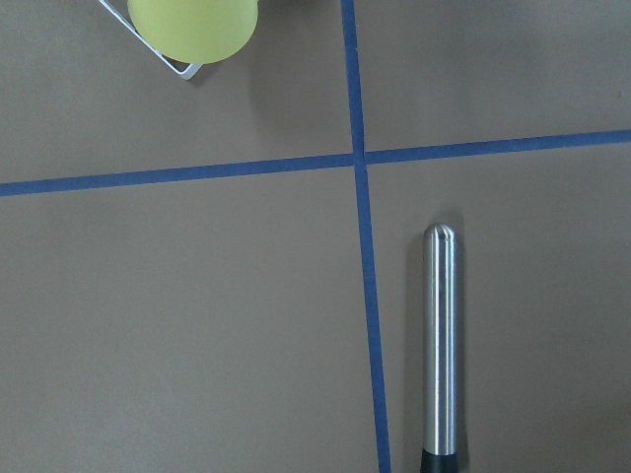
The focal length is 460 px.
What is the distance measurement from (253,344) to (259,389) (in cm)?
3.7

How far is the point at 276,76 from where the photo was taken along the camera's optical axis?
35.3cm

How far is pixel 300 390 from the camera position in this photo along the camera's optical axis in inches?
14.34

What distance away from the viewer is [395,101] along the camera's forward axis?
35.3 centimetres

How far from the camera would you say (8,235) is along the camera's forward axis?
360 millimetres

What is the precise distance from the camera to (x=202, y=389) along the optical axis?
0.36 meters

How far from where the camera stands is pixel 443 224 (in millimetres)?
356

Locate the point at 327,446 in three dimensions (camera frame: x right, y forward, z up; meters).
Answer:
(0.009, 0.366, -0.166)

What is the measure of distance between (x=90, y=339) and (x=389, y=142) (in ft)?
0.93

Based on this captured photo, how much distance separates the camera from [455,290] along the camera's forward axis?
346 millimetres

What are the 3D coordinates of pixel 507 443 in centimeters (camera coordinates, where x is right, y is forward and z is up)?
(15.3, 36.5, -16.4)

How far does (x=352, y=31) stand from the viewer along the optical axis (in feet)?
1.15

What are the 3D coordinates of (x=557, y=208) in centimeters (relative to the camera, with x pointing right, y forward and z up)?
(18.8, 35.6, 2.4)

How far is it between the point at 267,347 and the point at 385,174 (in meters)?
0.16

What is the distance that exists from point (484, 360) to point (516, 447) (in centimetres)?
7.6

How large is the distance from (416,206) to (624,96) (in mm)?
181

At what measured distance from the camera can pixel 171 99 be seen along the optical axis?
35.4 centimetres

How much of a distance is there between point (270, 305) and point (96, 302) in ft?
0.45
